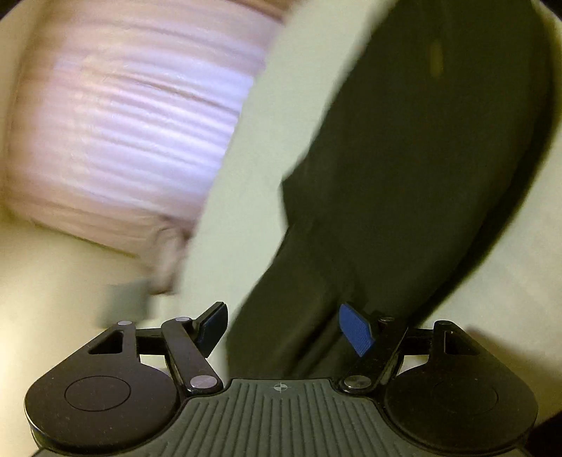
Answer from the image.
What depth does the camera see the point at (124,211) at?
1.82 m
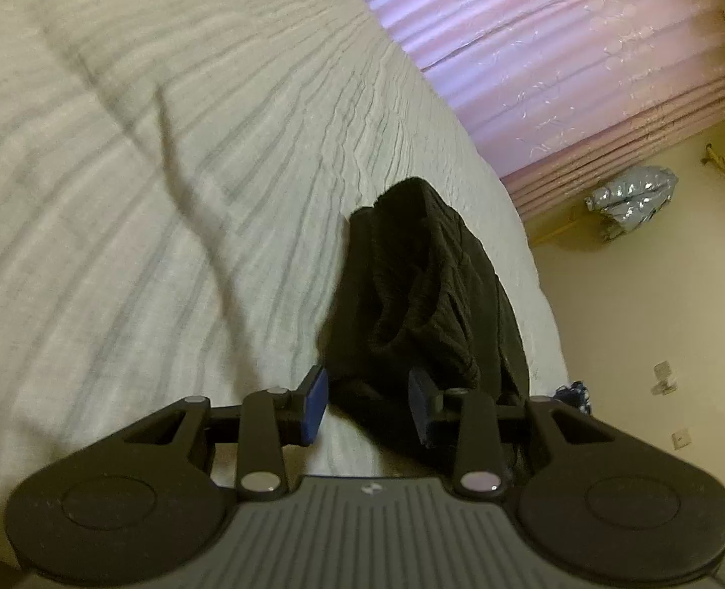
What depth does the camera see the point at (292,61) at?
0.39 m
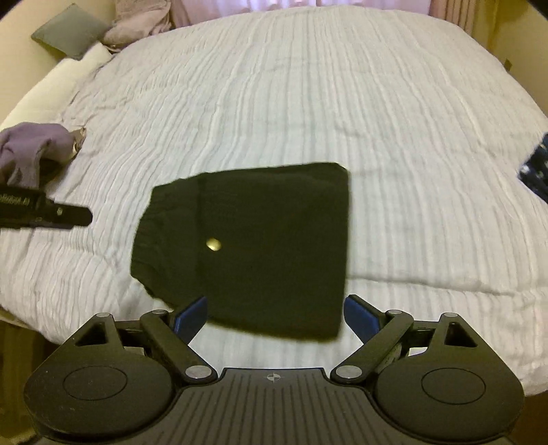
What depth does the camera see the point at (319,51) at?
0.60 m
